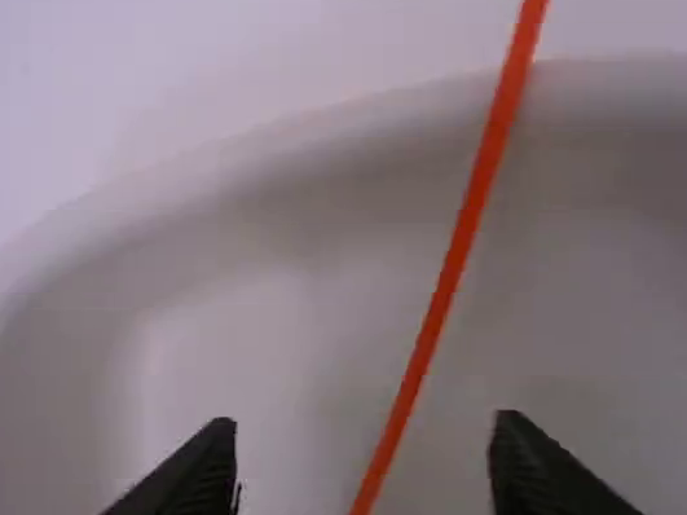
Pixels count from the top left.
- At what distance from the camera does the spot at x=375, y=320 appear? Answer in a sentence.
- The depth of the spot at x=375, y=320 is 13.1 cm.
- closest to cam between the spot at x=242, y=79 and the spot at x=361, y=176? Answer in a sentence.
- Of the spot at x=361, y=176 and the spot at x=242, y=79, the one nearer the lens is the spot at x=361, y=176.
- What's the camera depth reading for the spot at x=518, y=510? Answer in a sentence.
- The camera sees the spot at x=518, y=510 at a depth of 8.9 cm.
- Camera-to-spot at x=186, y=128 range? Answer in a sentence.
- The distance between the lens and the spot at x=186, y=128 is 15.6 cm.
